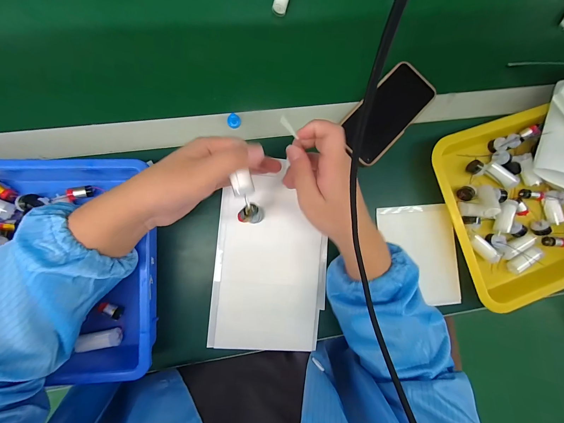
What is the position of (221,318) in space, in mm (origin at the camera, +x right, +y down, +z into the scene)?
(-82, 146, 361)

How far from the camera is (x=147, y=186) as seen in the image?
0.237 m

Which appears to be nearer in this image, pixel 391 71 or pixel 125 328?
pixel 125 328

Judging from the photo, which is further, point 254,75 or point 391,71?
point 254,75

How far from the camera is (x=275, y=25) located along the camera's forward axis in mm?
456

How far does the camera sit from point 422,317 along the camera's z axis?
1.047ft

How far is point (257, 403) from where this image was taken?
0.897ft

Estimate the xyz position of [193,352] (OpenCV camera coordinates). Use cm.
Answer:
(-11.9, 18.9, 35.6)

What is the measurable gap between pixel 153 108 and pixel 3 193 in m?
0.278

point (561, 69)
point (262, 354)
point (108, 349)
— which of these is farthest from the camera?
point (561, 69)

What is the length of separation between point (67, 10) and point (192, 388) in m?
0.564

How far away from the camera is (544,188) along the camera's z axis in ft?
1.361

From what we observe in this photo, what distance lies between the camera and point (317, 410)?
0.261 m

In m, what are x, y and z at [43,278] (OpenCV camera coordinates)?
(-0.187, 0.053, 0.208)

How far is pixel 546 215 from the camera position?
413 millimetres

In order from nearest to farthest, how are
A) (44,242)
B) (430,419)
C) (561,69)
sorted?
(44,242) < (430,419) < (561,69)

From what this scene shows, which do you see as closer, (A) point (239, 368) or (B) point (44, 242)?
(B) point (44, 242)

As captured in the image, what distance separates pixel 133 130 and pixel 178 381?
0.318m

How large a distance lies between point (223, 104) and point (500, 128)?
0.487 metres

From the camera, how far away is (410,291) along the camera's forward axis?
0.300 m

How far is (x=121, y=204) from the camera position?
231mm

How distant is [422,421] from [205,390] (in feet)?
0.740

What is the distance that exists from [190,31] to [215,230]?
0.356m
